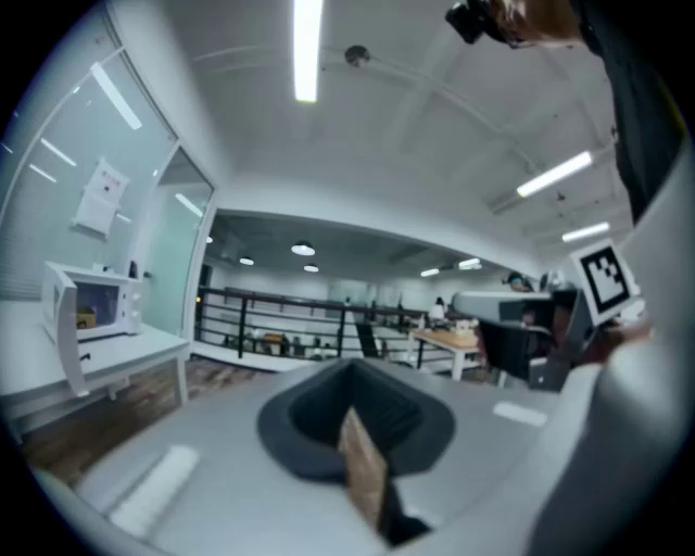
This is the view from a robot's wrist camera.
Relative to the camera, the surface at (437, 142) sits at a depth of 2.1 m.
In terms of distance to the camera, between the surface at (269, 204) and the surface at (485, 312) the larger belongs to the surface at (269, 204).
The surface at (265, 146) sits 2.1 m from the camera.
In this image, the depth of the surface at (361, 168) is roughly 2.4 m.
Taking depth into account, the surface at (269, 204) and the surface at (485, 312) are 2.6 m apart.
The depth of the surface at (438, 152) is 2.3 m.
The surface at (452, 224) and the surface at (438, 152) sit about 1.4 m from each other.
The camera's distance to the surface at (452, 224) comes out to 2.7 m.
